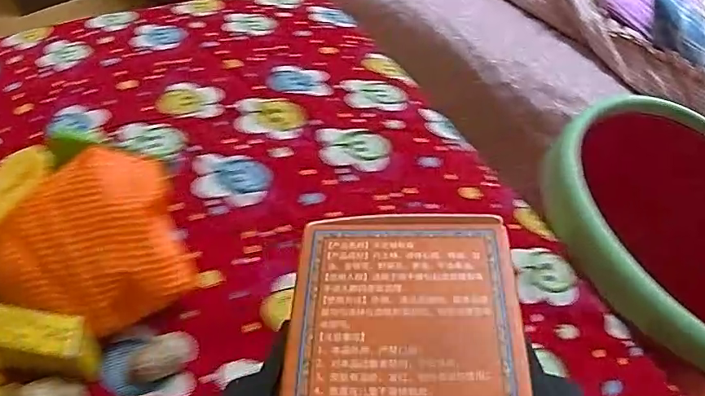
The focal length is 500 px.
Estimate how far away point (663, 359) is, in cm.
23.1
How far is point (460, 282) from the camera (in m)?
0.10
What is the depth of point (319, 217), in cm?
24.9
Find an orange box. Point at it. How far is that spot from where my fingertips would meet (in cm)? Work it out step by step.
Where the fingertips would meet: pixel (407, 336), depth ≈ 13.1 cm
Orange box: pixel (407, 332), depth ≈ 9.1 cm
Forward = object depth − fingertip depth = 9.1 − 13.1 = -4.0 cm
Right of the fingertips ≈ 0.0 cm
Down from the fingertips ≈ -1.1 cm
Straight-line distance = √(forward² + right² + down²) = √((-4.0)² + 0.0² + (-1.1)²) = 4.1 cm
